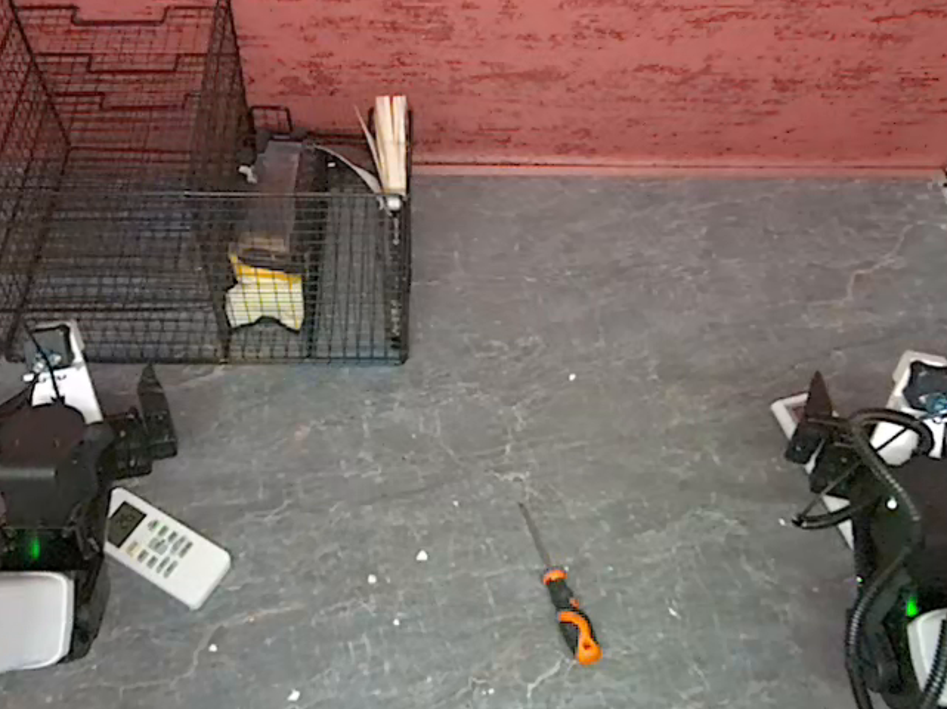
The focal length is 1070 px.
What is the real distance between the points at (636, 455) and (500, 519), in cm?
14.8
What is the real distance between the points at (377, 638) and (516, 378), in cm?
30.0
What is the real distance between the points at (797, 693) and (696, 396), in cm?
28.6
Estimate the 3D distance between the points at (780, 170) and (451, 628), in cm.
69.6
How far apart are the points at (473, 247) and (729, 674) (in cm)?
50.6
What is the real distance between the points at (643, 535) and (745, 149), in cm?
51.7
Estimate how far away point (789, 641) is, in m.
0.893
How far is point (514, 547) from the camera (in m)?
0.950
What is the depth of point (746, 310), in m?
1.124
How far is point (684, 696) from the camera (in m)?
0.865
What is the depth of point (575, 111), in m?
1.208
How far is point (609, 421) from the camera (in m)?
1.029
